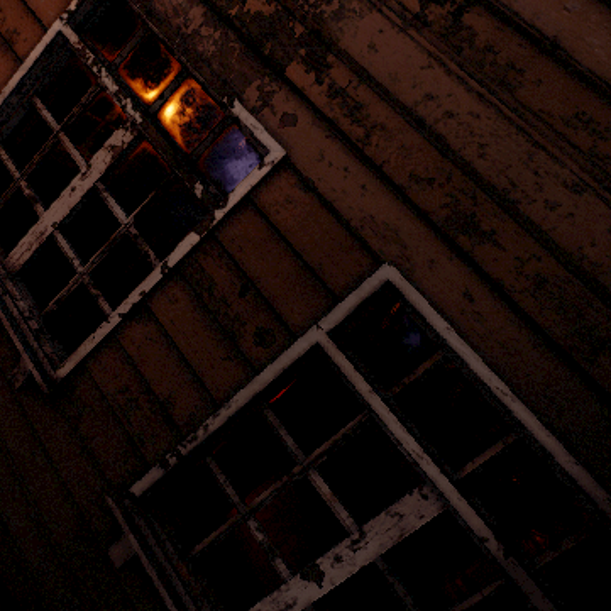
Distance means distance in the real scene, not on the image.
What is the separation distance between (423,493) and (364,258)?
0.85 metres

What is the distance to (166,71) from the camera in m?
2.57

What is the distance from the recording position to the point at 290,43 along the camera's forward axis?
2.18 m

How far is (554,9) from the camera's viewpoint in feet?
6.28

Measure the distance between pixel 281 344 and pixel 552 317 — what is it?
922 mm

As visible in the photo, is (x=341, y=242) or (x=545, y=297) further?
(x=341, y=242)

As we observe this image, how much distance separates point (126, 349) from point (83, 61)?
4.78ft

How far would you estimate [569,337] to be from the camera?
6.02 ft

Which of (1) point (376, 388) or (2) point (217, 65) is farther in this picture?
(2) point (217, 65)

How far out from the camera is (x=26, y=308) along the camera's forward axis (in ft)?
8.25

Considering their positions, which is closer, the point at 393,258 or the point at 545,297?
the point at 545,297

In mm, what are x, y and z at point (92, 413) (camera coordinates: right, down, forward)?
(-968, 492, 2354)

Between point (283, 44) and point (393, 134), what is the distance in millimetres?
612

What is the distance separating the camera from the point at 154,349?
2280 millimetres

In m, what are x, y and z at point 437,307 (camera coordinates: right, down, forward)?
(0.44, 0.01, 1.95)

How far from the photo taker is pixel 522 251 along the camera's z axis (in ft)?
6.23

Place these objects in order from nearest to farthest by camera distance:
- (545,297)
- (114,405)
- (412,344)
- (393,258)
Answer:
(545,297) < (393,258) < (412,344) < (114,405)

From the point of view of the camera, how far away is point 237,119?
2.23 meters

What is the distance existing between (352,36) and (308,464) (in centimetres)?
165

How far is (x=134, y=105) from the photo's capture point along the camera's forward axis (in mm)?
2341

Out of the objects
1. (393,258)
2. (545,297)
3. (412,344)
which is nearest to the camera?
(545,297)

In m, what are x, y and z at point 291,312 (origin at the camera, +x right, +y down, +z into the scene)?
(-0.06, 0.03, 2.10)

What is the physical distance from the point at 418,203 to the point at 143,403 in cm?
139
